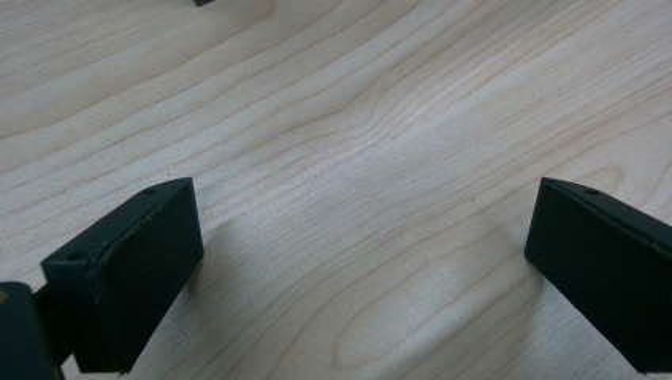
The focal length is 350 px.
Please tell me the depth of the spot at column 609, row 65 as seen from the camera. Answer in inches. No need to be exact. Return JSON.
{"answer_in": 4}
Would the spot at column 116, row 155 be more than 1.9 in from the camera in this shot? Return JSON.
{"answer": true}
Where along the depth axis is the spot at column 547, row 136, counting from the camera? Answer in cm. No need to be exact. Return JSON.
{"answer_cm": 10}
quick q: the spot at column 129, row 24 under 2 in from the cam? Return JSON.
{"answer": false}
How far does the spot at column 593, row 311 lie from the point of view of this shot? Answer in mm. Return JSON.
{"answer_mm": 65}
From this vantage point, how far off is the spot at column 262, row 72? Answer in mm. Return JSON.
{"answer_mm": 109}
